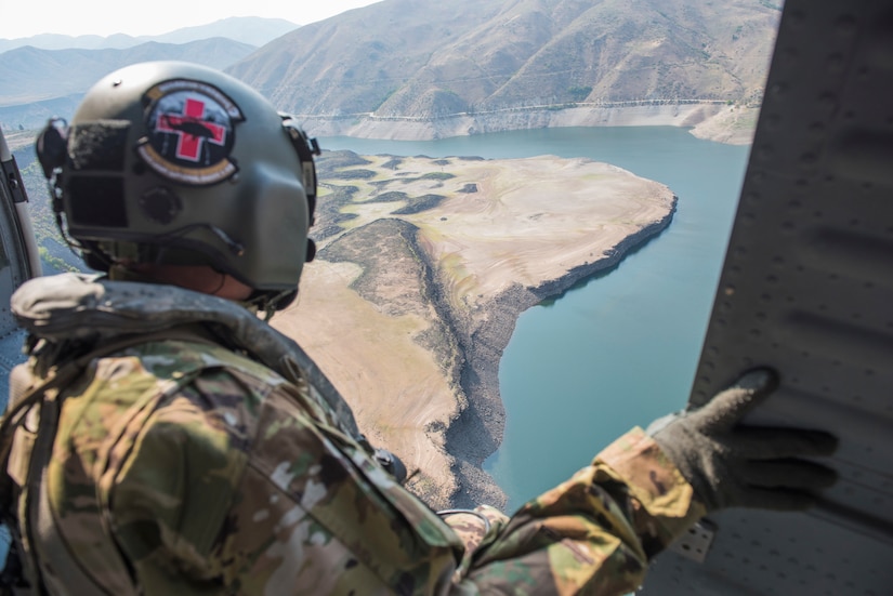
How far from the camera would you say the flight helmet is (centimetres)? Tell me briefly.
=> That's 68.1 centimeters.
Is the flight helmet's width under 17 centimeters? Reply YES or NO.
=> NO
